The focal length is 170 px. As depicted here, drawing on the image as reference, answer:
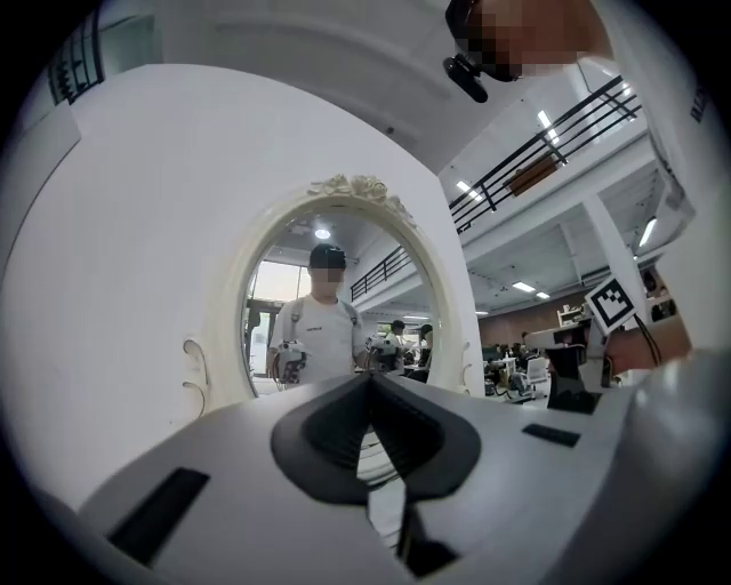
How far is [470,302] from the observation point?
573 millimetres

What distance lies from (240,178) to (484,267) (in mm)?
3887

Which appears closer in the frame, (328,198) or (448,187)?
(328,198)

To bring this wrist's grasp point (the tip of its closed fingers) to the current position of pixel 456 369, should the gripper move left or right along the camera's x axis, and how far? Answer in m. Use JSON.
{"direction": "right", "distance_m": 0.210}

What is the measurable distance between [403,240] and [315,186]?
26.7 centimetres

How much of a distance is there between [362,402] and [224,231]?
34.0cm

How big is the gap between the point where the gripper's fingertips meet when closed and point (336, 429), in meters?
0.05

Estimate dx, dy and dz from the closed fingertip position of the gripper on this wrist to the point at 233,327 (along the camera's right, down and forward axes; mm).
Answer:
(-205, 0, 104)

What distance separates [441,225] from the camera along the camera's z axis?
63.0cm

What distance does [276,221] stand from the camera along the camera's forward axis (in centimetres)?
29.1

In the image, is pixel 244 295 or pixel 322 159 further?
pixel 322 159

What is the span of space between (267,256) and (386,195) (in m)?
0.34

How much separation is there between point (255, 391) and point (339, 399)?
0.24 m

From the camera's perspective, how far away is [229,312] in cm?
21.5

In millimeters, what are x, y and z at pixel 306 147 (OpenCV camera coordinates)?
(-179, -420, 403)

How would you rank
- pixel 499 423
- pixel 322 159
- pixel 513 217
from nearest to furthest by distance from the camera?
pixel 499 423, pixel 322 159, pixel 513 217

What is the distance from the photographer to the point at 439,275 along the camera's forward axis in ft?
1.48

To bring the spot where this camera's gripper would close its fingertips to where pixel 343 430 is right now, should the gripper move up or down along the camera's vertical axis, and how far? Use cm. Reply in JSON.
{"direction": "down", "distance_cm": 1.8}

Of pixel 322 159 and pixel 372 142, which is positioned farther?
pixel 372 142

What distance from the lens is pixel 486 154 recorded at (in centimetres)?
294.9

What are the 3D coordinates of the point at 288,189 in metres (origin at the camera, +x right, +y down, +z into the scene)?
(-0.176, -0.227, 0.330)

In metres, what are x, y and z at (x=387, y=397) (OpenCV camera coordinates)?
(0.011, 0.058, 0.086)

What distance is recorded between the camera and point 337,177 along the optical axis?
36.9 cm

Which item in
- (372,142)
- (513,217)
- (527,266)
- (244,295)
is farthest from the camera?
(527,266)

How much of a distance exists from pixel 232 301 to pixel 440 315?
1.498 feet

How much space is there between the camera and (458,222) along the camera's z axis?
2949 millimetres

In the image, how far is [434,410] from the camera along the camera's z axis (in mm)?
62
